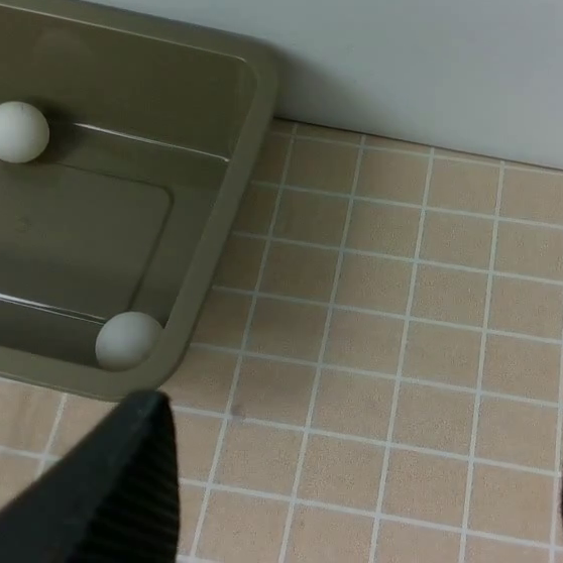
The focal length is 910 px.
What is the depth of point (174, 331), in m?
0.462
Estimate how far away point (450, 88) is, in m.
0.565
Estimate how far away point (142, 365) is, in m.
0.453
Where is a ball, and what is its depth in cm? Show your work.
Position in the image: (14, 130)
Endpoints: (16, 101), (16, 162)
Apparent span = 162 - 101 = 61 px
Actual span ≈ 4.0 cm
Distance = focal length × actual span / apparent span = 910 × 4.0 / 61 = 59.7 cm
